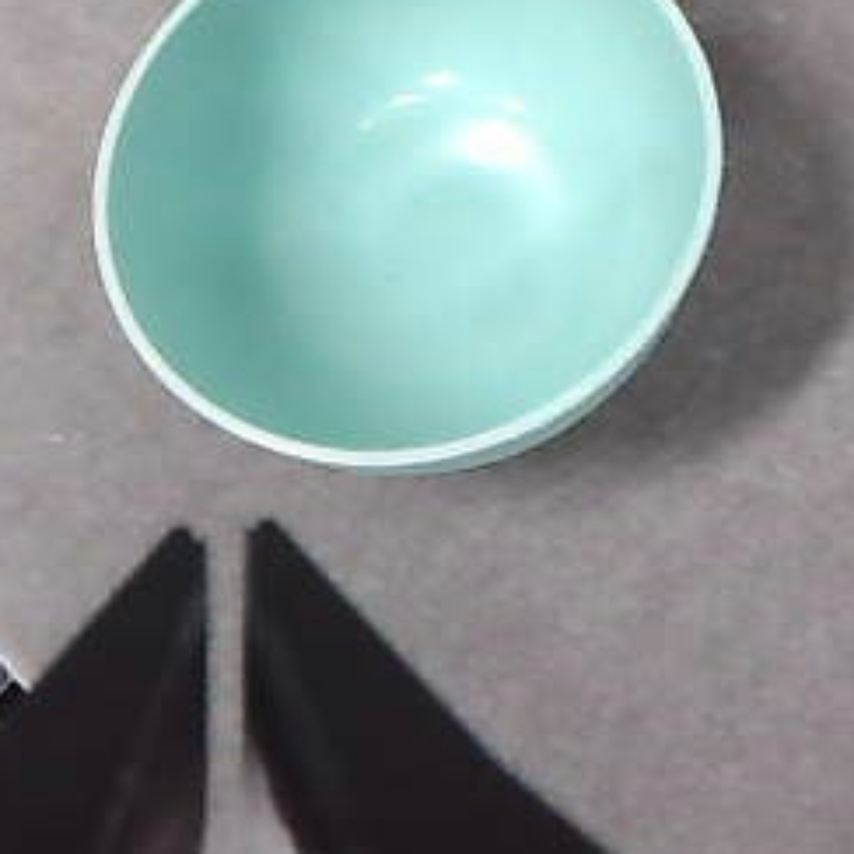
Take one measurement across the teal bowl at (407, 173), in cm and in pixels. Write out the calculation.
Actual size ≈ 11.7 cm
Edges: (96, 182), (719, 182)
Size in pixels = 719 - 96 = 623 px
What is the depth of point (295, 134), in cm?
34.8
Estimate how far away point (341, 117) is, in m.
0.349
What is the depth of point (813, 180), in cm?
32.8
